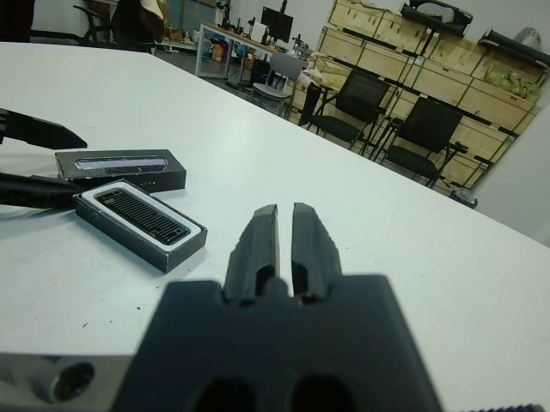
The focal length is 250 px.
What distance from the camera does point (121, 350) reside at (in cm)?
15.6

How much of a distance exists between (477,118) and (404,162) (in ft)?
2.860

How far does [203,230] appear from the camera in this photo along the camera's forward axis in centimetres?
22.9

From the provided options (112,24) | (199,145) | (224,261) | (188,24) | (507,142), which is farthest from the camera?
(188,24)

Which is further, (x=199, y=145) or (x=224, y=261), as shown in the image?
(x=199, y=145)

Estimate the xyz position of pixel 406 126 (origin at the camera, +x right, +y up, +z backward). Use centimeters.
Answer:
(107.5, 82.5, -223.8)

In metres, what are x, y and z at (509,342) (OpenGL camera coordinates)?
(0.247, -0.135, -0.273)

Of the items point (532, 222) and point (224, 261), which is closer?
point (224, 261)

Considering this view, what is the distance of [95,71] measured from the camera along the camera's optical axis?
52.1 cm

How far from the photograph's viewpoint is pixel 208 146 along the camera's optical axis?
415 mm

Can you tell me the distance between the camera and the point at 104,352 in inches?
5.98

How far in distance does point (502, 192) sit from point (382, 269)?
2.493 meters

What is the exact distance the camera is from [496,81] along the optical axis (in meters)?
2.099

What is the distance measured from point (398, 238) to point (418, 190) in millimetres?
253

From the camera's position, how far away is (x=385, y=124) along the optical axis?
248.2 cm

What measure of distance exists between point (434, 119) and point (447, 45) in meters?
0.727

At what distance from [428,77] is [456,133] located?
579 millimetres

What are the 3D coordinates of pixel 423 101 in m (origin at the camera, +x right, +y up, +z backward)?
(1.205, 1.026, -2.195)

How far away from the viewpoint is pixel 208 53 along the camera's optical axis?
3.986 m

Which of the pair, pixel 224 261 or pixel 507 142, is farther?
pixel 507 142

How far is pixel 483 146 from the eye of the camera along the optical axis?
221.9cm

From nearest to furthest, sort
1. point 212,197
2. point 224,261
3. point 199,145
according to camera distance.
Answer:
point 224,261, point 212,197, point 199,145

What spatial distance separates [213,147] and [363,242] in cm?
27.8
